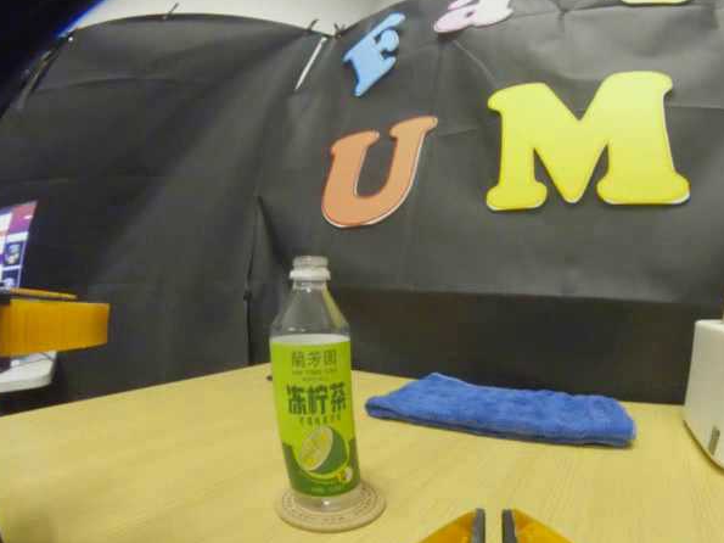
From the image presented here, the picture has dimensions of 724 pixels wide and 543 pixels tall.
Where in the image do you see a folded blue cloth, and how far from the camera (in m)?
[503,412], 0.424 m

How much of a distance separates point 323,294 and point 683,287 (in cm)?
49.2

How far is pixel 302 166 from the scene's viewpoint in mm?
1067

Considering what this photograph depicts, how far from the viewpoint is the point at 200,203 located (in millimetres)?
983

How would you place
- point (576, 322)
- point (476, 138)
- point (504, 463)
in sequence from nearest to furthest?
point (504, 463)
point (576, 322)
point (476, 138)

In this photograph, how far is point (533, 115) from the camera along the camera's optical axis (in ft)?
2.061

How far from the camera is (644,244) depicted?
46.3cm

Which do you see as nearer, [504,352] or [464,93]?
[504,352]

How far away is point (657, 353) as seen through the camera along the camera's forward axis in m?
0.429

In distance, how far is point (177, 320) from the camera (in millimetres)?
963

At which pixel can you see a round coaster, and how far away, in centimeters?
(331, 520), 23.4 centimeters

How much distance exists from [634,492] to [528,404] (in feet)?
0.755

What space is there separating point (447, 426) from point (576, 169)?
0.503m

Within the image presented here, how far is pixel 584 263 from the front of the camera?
52.7 centimetres

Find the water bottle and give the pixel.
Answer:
(314, 393)

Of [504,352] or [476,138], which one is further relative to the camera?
[476,138]

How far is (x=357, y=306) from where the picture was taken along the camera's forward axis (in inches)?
32.91

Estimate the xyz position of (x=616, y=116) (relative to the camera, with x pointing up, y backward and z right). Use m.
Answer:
(0.331, -0.513, 0.390)

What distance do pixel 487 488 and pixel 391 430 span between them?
0.599 ft

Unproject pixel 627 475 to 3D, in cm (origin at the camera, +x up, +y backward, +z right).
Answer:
(-21.4, -24.7, 23.5)
